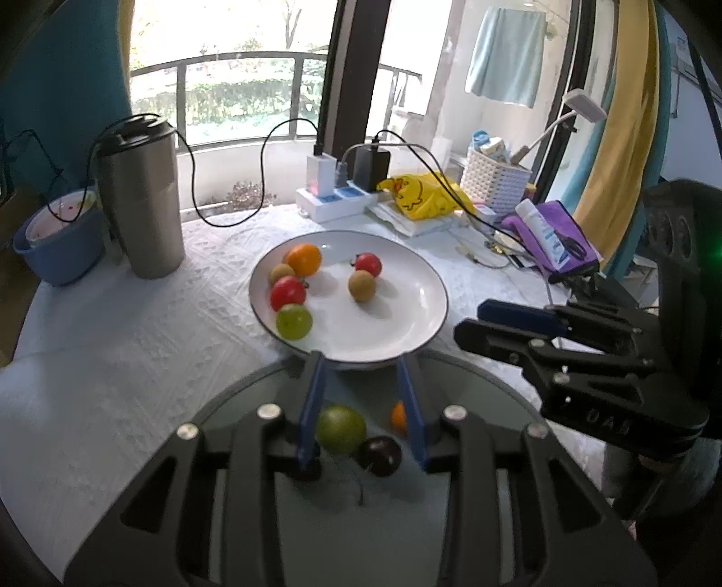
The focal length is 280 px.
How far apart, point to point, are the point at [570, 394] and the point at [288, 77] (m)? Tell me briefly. About 2.03 m apart.
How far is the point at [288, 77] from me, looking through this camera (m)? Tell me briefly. Roughly 1.38 m from the viewpoint.
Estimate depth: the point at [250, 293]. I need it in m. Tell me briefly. About 0.22 m from the camera.
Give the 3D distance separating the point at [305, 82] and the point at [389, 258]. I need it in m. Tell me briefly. It comes to 1.85 m.
